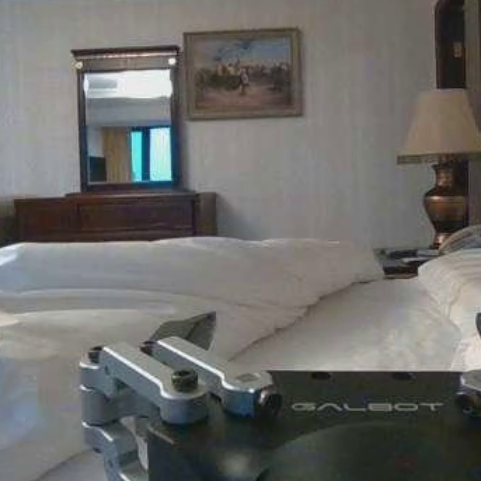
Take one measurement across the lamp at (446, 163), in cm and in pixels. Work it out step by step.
Real span ≈ 57.9 cm
Endpoints: (419, 95), (466, 213)
Span in the image = sqrt((466 - 419)^2 + (213 - 95)^2) = 127 px
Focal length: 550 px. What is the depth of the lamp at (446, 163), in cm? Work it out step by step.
Depth = focal length * real span / span in the image = 550 * 57.9 / 127 = 250.7 cm
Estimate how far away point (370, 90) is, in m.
3.772
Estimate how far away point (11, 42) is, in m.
3.805
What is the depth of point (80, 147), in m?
3.764
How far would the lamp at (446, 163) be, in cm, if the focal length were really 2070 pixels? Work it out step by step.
Depth = focal length * real span / span in the image = 2070 * 57.9 / 127 = 943.7 cm
